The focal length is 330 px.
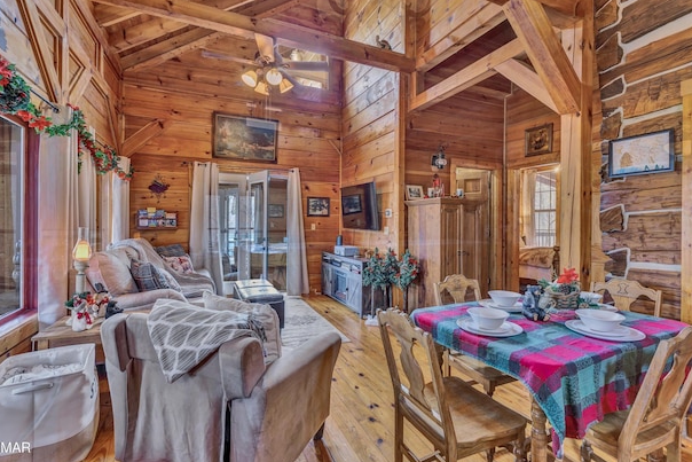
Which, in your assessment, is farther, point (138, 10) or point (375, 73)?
point (375, 73)

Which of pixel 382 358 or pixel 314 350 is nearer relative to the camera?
pixel 314 350

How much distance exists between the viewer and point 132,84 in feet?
17.0

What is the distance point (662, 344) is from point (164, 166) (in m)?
6.06

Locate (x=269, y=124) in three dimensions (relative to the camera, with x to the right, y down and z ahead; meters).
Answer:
(-1.39, -1.94, 6.03)

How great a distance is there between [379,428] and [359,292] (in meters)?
2.63

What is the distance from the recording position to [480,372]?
6.49 ft

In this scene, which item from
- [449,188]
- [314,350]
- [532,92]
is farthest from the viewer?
[449,188]

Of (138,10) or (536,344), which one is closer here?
(536,344)

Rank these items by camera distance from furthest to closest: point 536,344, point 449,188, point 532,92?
point 449,188 → point 532,92 → point 536,344

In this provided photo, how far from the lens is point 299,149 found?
6.25m

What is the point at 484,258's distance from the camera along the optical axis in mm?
4582

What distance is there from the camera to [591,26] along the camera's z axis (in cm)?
265

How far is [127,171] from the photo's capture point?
4817 millimetres

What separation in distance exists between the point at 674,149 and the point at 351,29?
546 cm

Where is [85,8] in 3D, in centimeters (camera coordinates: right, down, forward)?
(-266, -227, 336)

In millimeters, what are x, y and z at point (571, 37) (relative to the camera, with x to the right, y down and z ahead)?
(1864, -1605, 2734)

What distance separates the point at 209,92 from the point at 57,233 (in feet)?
12.5

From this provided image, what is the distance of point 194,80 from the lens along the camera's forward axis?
5607mm

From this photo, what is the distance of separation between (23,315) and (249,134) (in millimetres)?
4174

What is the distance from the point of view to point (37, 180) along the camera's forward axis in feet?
8.78

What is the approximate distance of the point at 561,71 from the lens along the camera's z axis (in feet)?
8.41

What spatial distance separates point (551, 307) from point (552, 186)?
5.85 metres
